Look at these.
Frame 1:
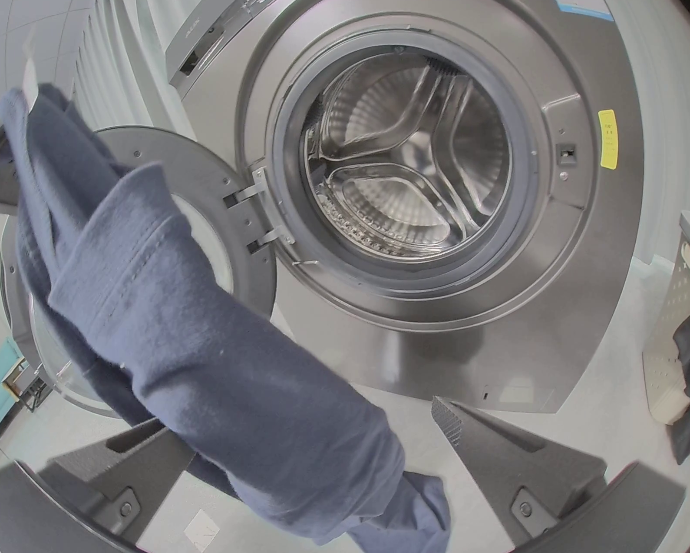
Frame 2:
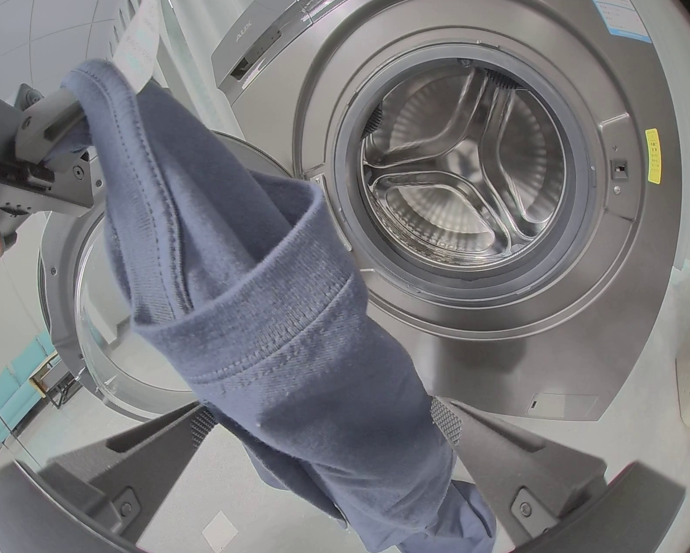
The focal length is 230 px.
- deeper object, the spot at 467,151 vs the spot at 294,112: the spot at 467,151
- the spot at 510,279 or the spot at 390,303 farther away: the spot at 390,303
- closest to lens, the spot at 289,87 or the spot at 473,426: the spot at 473,426
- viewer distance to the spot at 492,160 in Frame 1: 39.7 centimeters
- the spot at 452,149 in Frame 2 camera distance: 44.6 centimeters
